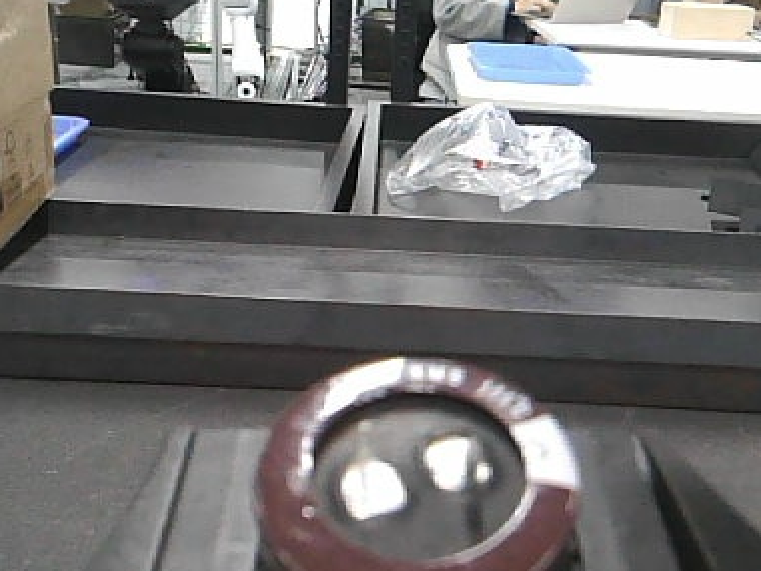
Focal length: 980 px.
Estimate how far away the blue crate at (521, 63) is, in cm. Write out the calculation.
Real size ~ 24.5 cm
Edge pixels: (470, 61), (584, 66)
Size in the image = sqrt((584 - 470)**2 + (66 - 61)**2) = 114 px
Distance from the camera = focal length * real size / size in the image = 980 * 24.5 / 114 = 210.6 cm
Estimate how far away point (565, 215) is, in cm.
139.2
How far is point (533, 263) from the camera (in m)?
1.00
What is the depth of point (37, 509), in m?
0.61
